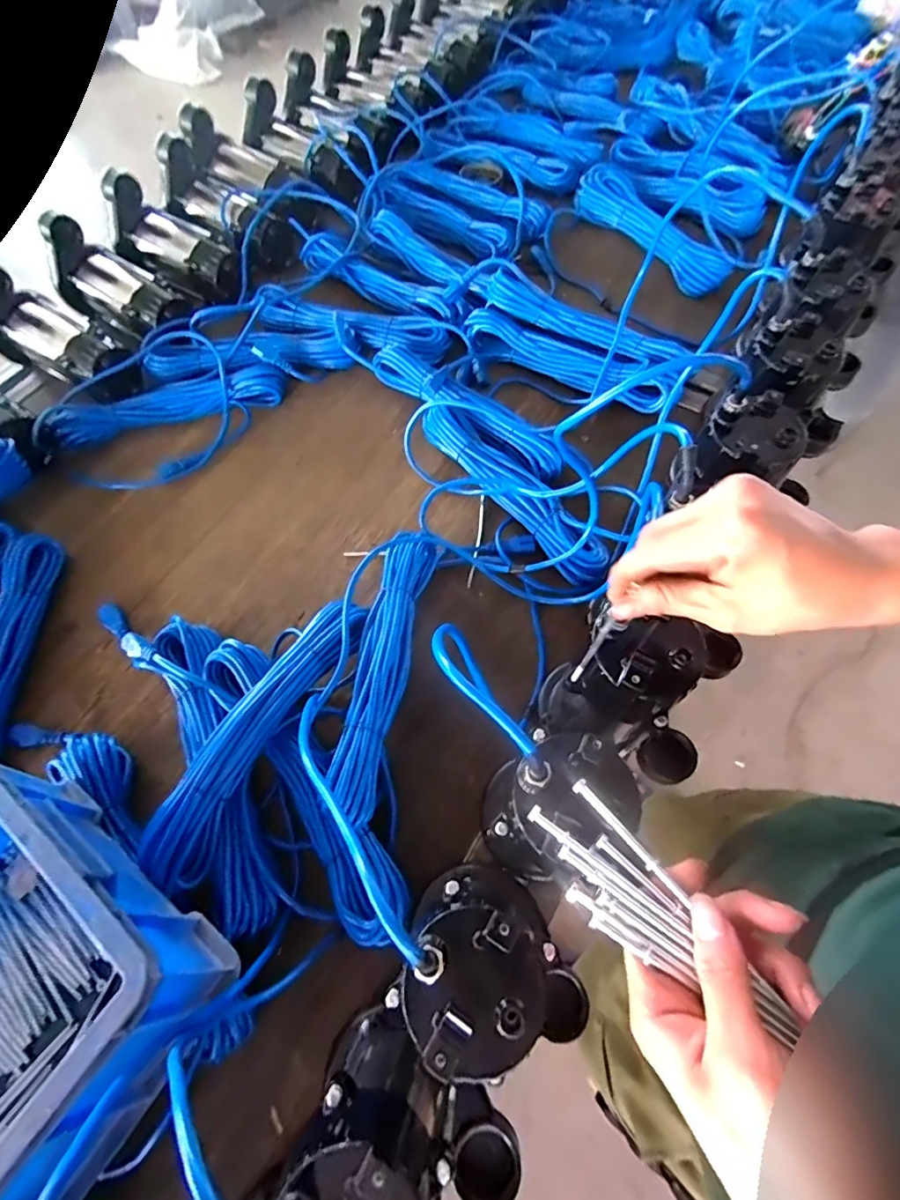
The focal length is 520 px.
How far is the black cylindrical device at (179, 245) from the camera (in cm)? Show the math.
Edge pixels: (101, 190), (239, 289)
Real size ≈ 30.1 cm
Size in pixels = √((239 − 101)² + (289 − 190)²) = 170 px
Depth = focal length × real size / size in pixels = 520 × 30.1 / 170 = 92.1 cm
